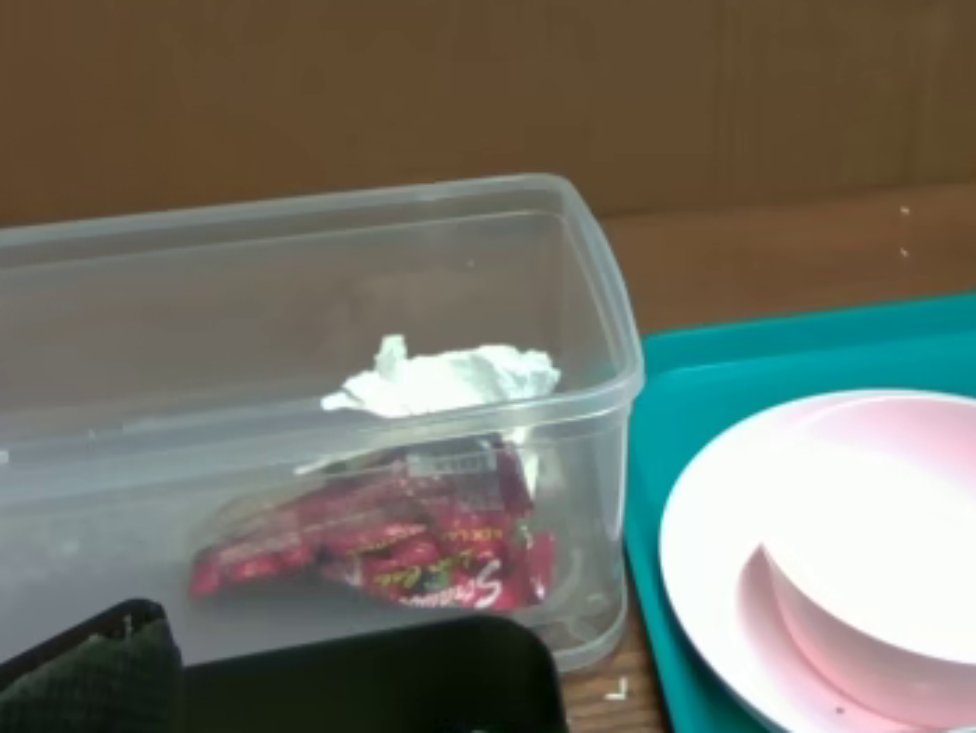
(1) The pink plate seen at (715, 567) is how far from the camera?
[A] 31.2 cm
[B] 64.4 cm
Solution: A
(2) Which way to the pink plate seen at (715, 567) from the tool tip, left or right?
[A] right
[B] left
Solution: A
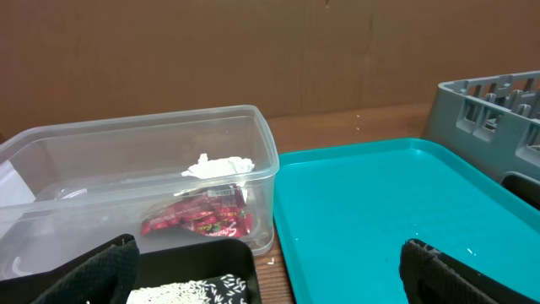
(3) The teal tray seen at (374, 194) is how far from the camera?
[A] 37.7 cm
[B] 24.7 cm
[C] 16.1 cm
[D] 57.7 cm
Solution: A
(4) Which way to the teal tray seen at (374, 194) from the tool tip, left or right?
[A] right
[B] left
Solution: A
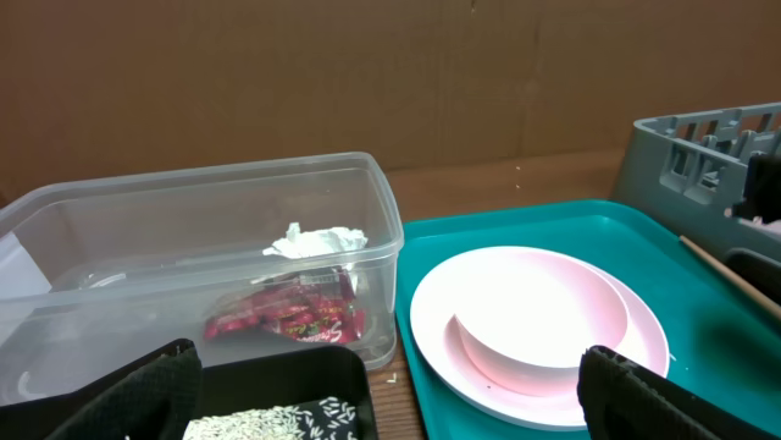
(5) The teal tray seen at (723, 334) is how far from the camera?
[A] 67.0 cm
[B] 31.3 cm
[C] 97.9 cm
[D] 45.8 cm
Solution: B
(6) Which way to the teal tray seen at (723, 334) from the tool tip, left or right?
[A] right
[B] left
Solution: A
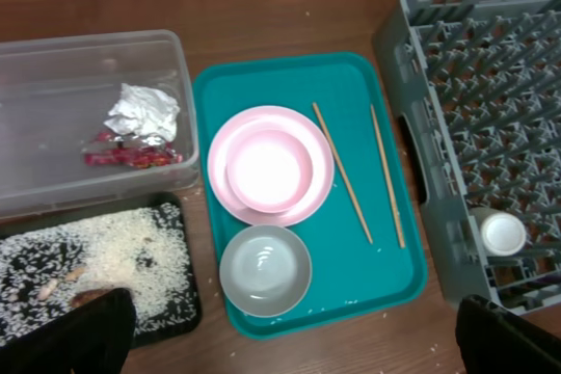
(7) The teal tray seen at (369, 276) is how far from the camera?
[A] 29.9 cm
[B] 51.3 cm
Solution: B
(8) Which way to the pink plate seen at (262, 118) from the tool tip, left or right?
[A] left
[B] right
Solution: A
